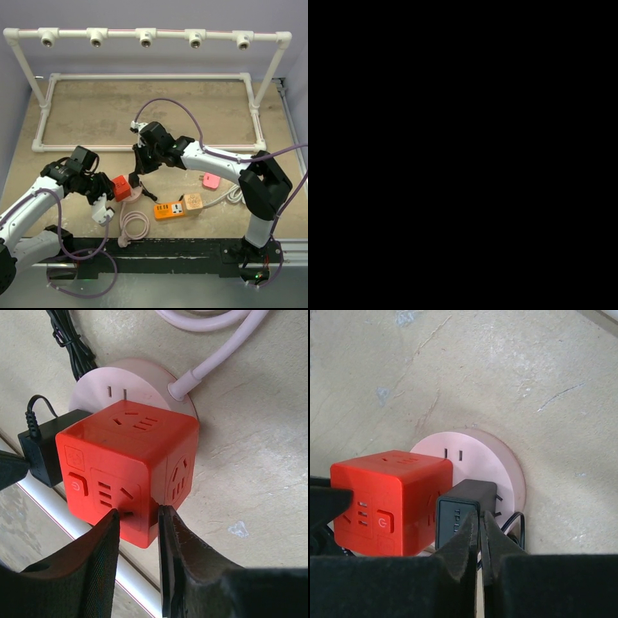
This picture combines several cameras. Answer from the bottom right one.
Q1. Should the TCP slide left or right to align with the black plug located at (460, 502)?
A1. Left, that's it.

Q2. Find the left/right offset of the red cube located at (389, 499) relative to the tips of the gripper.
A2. 0.053 m left, more or less.

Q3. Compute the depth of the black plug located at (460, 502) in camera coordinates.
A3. Depth: 0.153 m.

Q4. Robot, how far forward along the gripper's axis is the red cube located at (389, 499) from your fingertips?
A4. 0.016 m or so.

